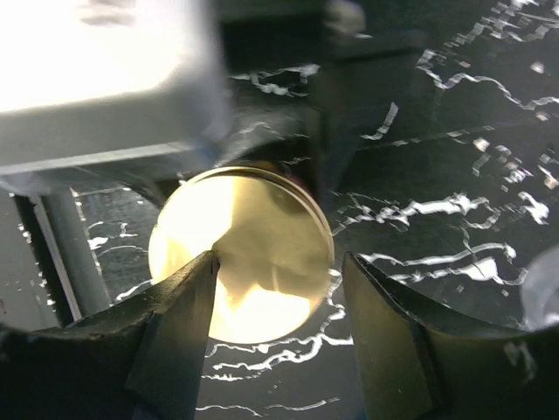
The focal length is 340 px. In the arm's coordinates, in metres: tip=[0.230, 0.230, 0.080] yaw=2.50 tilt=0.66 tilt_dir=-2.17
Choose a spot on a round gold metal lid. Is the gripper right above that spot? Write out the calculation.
Round gold metal lid: pixel (266, 229)
Spot straight below the gripper: (278, 257)
Error right in the image: about -0.005 m
Error up in the image: about 0.013 m
Image right, in the arm's axes = (cos(yaw), sin(yaw)) = (cos(2.50), sin(2.50)) = (-0.801, 0.598)
Image up, in the arm's axes = (-sin(yaw), cos(yaw)) = (-0.598, -0.801)
Move = error right * image right + error up * image up = -0.005 * (-0.801, 0.598) + 0.013 * (-0.598, -0.801) = (-0.004, -0.013) m
Goal = tip + move = (0.230, 0.230) + (-0.004, -0.013) = (0.226, 0.217) m
Distance to move = sqrt((-0.004)^2 + (-0.013)^2) = 0.014 m
Lined up (within 0.02 m)? 0.014 < 0.02, so yes
